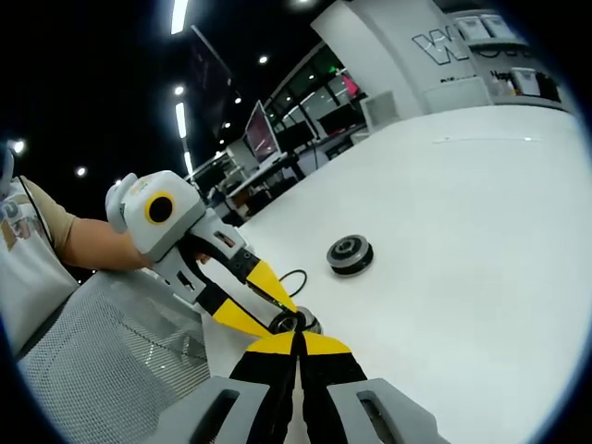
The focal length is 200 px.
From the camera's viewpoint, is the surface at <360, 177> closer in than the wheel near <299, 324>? no
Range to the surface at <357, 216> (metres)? around 0.258 m
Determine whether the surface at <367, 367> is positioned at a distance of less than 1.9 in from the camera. no
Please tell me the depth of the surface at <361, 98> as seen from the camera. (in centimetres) around 185.6 cm
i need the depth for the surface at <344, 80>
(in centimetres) around 178.5 cm
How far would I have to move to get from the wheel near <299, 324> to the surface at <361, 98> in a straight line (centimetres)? around 255.0 cm
